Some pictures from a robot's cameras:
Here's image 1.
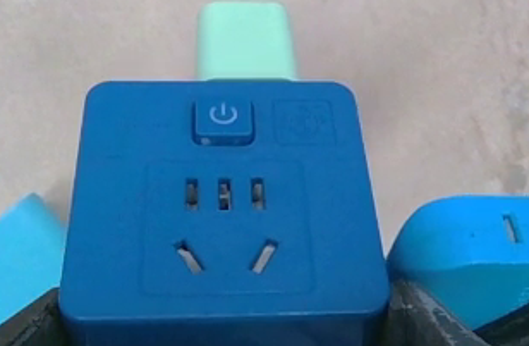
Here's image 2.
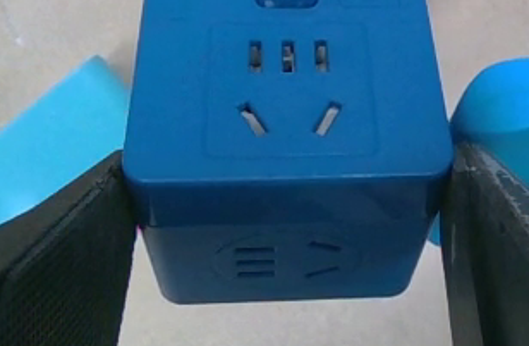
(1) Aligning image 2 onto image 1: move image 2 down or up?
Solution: Down
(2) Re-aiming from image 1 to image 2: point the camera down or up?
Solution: Down
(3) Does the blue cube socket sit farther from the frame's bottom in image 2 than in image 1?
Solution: Yes
